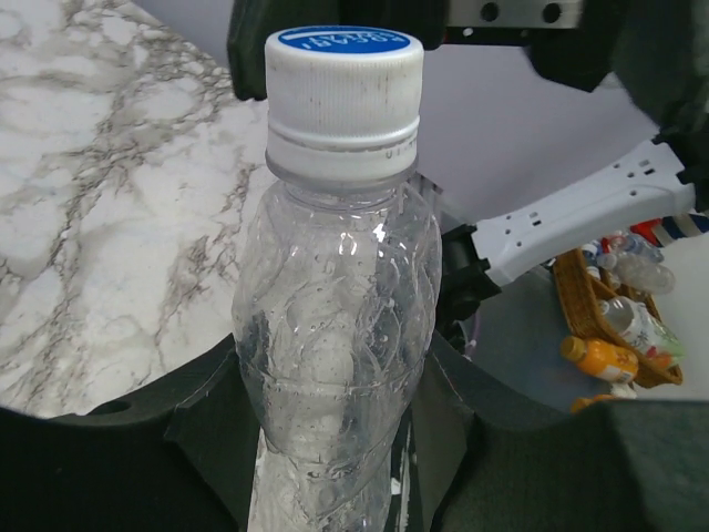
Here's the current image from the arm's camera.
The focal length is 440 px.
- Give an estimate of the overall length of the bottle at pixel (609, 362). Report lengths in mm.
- 133 mm.
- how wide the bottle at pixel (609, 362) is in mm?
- It measures about 58 mm.
